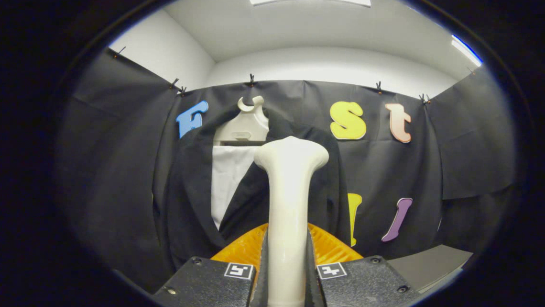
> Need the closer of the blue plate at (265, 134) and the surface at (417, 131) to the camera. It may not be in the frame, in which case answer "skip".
skip
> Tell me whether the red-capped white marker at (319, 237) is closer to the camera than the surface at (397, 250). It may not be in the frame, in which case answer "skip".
skip
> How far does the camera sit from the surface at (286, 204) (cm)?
12.2 cm
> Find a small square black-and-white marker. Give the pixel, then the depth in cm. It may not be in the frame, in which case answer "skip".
(238, 270), 5.5 cm
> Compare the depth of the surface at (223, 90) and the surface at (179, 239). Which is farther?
The surface at (223, 90)
